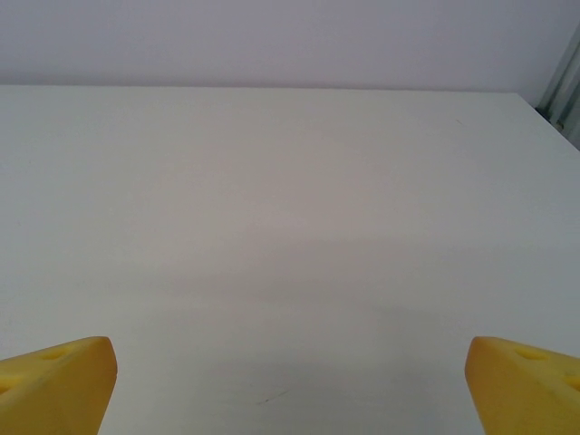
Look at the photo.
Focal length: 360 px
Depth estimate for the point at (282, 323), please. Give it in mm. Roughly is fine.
197 millimeters

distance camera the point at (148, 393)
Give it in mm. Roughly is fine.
170 millimeters

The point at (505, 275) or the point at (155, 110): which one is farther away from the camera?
The point at (155, 110)

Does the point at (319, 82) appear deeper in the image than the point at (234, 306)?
Yes

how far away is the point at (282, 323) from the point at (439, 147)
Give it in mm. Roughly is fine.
229 millimeters

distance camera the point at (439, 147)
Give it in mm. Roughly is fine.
327 millimeters

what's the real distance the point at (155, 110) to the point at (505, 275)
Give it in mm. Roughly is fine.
375 millimeters

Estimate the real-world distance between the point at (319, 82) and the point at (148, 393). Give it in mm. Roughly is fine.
383 millimeters

